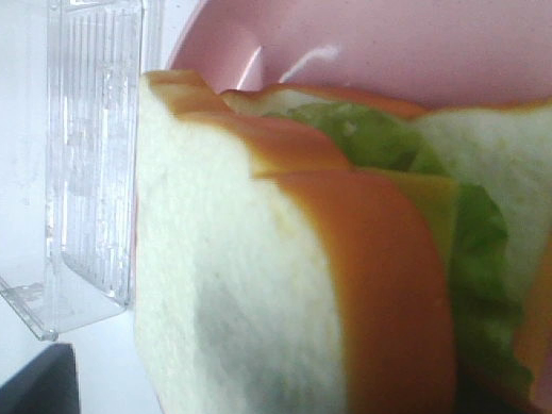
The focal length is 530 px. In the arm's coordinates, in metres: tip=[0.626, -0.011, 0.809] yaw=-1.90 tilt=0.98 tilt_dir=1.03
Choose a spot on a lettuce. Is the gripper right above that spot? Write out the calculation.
Lettuce: pixel (375, 138)
Where the gripper would land: (399, 316)
Gap right in the image: about 0.007 m (measured parallel to the ground, though from here the point appears left of the landing spot)
Gap up in the image: about 0.052 m
Image right, in the arm's axes = (cos(yaw), sin(yaw)) = (cos(-1.90), sin(-1.90)) = (-0.323, -0.946)
Image up, in the arm's axes = (-sin(yaw), cos(yaw)) = (0.946, -0.323)
Move = gap right * image right + gap up * image up = 0.007 * (-0.323, -0.946) + 0.052 * (0.946, -0.323) = (0.047, -0.023) m
Target = tip + move = (0.626, -0.011) + (0.047, -0.023) = (0.673, -0.034) m
Distance to move = sqrt(0.047^2 + (-0.023)^2) = 0.052 m
Lined up (within 0.02 m)? 0.052 >= 0.02, so no
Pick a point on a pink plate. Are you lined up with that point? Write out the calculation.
Pink plate: pixel (428, 52)
Where the gripper would land: (399, 316)
Gap right in the image: about 0.002 m
Gap up in the image: about 0.076 m
Image right, in the arm's axes = (cos(yaw), sin(yaw)) = (cos(-1.90), sin(-1.90)) = (-0.323, -0.946)
Image up, in the arm's axes = (-sin(yaw), cos(yaw)) = (0.946, -0.323)
Move = gap right * image right + gap up * image up = 0.002 * (-0.323, -0.946) + 0.076 * (0.946, -0.323) = (0.071, -0.026) m
Target = tip + move = (0.626, -0.011) + (0.071, -0.026) = (0.697, -0.037) m
Distance to move = sqrt(0.071^2 + (-0.026)^2) = 0.076 m
Lined up (within 0.02 m)? 0.076 >= 0.02, so no
